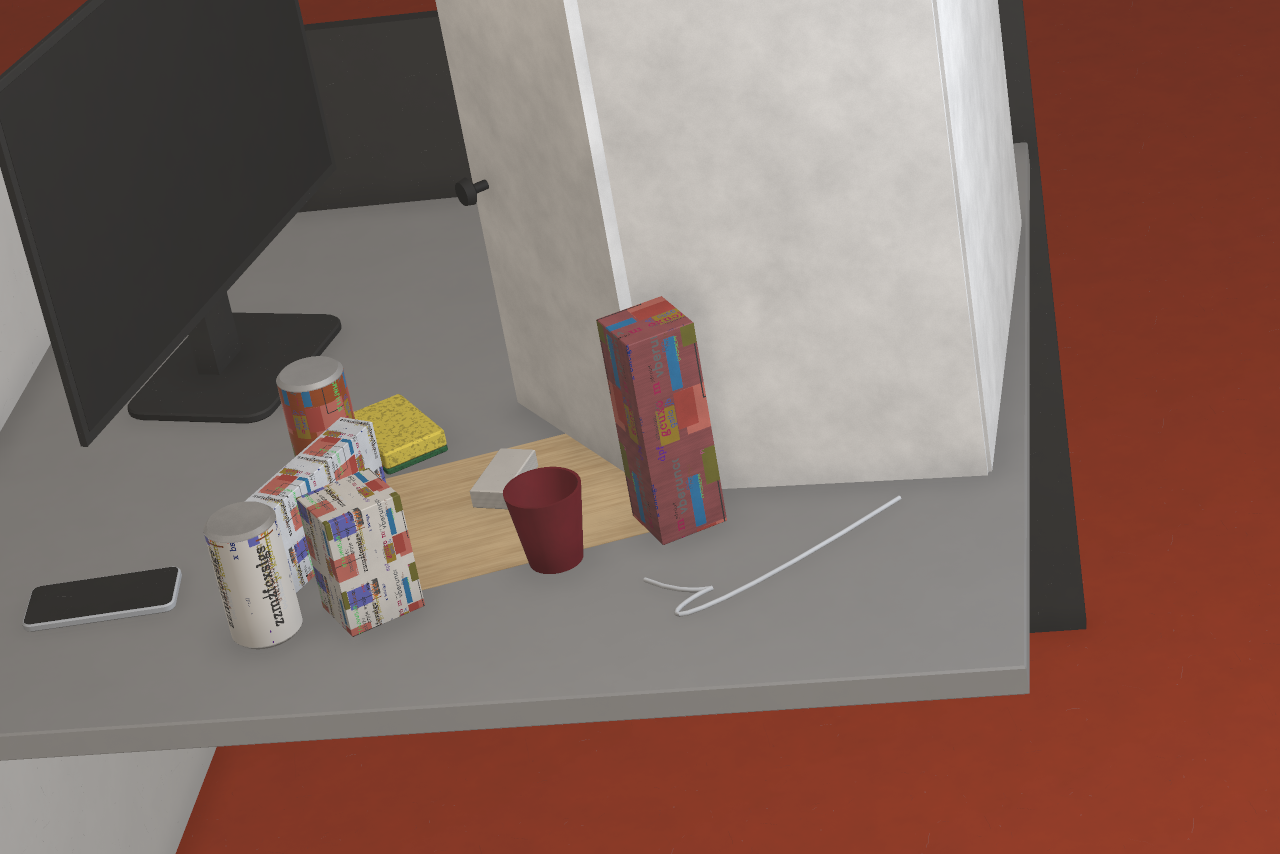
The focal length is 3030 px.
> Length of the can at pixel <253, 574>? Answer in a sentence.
End to end, the can at pixel <253, 574> spans about 0.4 feet.
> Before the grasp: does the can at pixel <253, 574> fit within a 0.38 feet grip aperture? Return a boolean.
True
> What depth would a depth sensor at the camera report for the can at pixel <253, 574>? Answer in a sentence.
The image puts the can at pixel <253, 574> at a depth of 8.9 feet.
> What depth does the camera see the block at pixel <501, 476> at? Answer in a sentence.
The image puts the block at pixel <501, 476> at a depth of 9.5 feet.
